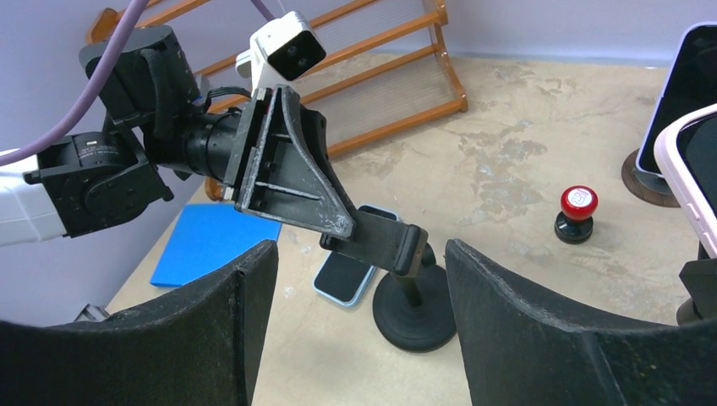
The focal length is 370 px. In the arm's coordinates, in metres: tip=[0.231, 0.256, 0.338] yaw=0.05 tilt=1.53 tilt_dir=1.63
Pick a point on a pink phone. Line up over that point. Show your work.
Pink phone: at (686, 143)
Going straight down, the gripper lands at: (468, 390)
Error right in the picture ≈ 0.130 m
Error up in the picture ≈ 0.028 m
Picture right, in the arm's axes = (cos(yaw), sin(yaw)) = (cos(0.05), sin(0.05)) = (0.999, 0.050)
Picture up, in the arm's axes = (-sin(yaw), cos(yaw)) = (-0.050, 0.999)
Move = error right * picture right + error up * picture up = 0.130 * (0.999, 0.050) + 0.028 * (-0.050, 0.999) = (0.128, 0.034) m
Goal = tip + move = (0.231, 0.256) + (0.128, 0.034) = (0.359, 0.290) m
Length of the move = sqrt(0.128^2 + 0.034^2) = 0.132 m
Lined up before the move (within 0.02 m)? 0.132 >= 0.02, so no
